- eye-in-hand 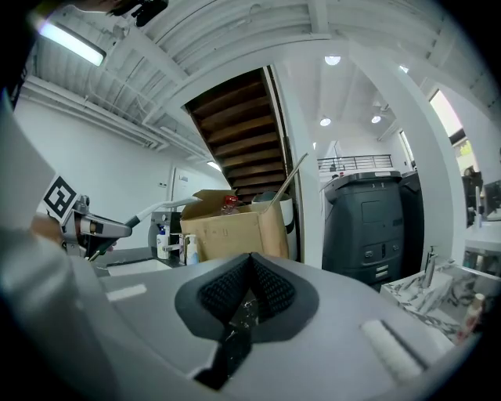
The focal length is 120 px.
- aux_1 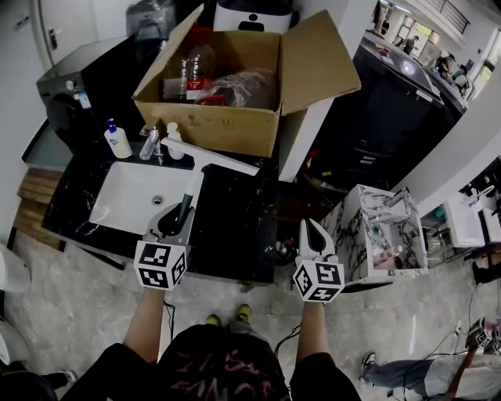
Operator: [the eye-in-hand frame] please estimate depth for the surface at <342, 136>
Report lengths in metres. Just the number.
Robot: 4.10
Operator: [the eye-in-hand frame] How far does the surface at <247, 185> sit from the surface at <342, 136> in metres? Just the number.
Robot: 5.03
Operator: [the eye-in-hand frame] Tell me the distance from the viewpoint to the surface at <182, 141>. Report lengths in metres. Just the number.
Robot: 2.09
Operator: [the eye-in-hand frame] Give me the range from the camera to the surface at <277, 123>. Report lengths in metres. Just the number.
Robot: 1.48
